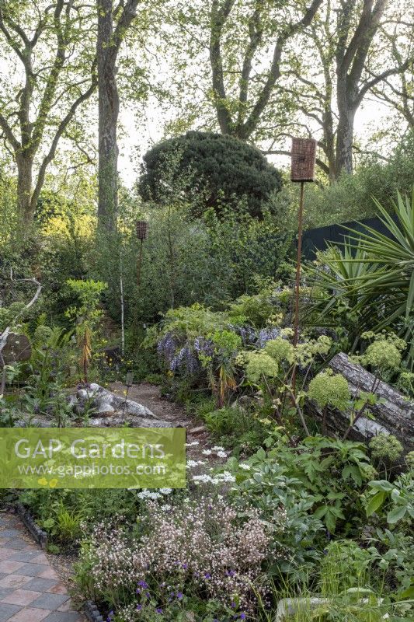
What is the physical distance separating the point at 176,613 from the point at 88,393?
3282 mm

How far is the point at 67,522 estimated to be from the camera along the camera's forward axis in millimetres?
3307

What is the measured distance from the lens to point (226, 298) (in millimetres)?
8367

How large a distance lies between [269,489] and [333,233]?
6.40 meters

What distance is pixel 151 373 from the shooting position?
26.0 ft

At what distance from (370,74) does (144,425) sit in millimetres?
17943

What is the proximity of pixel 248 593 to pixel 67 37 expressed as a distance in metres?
14.3

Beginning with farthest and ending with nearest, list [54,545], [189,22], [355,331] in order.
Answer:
[189,22] > [355,331] > [54,545]

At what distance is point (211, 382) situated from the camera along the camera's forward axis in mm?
5750

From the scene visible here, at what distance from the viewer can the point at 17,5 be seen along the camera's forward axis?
15.3 metres

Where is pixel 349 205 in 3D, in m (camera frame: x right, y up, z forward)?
(2.66, 1.96, 11.48)

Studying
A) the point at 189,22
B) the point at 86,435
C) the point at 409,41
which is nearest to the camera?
the point at 86,435

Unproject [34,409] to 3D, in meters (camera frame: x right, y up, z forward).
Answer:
(-1.34, -0.76, 4.79)

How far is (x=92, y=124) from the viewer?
19.0 meters

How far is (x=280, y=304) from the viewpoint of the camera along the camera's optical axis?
668 cm

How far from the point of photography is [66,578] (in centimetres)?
298

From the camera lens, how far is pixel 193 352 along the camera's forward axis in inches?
246

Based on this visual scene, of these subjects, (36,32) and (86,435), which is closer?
(86,435)

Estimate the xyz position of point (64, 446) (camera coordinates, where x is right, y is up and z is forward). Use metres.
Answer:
(-0.92, -0.88, 3.98)

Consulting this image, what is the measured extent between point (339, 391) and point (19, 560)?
1873mm

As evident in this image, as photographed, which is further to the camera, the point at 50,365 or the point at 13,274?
the point at 13,274

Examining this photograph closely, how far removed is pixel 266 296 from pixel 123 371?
233 cm
